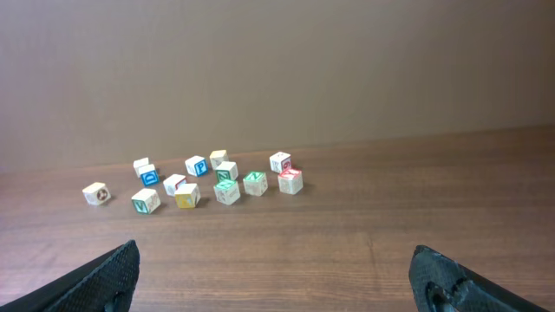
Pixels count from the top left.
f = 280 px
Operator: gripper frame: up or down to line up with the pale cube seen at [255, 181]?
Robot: Down.
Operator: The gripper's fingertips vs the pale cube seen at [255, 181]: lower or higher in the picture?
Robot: Lower.
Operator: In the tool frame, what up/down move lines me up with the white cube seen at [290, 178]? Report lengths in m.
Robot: 0.153 metres down.
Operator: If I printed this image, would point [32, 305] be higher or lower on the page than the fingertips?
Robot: Lower.
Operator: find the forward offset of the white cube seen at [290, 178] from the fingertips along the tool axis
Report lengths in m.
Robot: 0.331 metres.
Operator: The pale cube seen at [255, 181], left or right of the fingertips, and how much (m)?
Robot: 0.034 metres left.
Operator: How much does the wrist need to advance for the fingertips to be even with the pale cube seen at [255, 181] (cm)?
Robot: 33.5 centimetres.
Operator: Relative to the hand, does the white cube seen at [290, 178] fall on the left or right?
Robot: Right.
